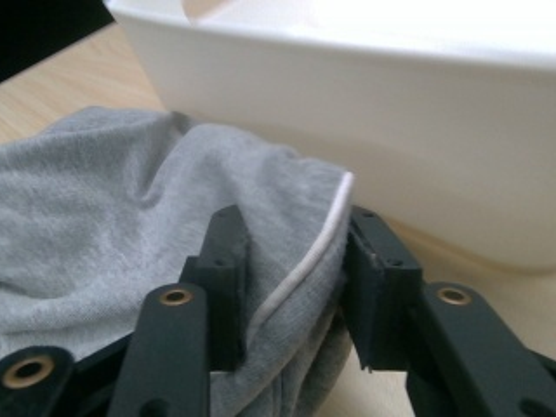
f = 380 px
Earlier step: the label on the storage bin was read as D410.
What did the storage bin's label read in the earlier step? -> The storage bin's label read D410.
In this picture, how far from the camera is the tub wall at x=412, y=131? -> 13.0 centimeters
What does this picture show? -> A black two-fingered gripper is holding a piece of grey fabric beside a white plastic container on a light wooden surface.
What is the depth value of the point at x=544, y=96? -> 9.7 centimeters
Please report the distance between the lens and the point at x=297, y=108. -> 16.0 centimeters
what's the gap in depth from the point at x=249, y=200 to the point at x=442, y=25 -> 17.1 centimeters
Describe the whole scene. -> Two black gripper fingers with brass-coloured fittings pinch a soft grey cloth that has a pale strip along its edge. Behind it stands a smooth white container, and both rest on a light wood-toned surface. The top left corner of the view is dark.
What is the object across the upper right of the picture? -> A white plastic tub or bin
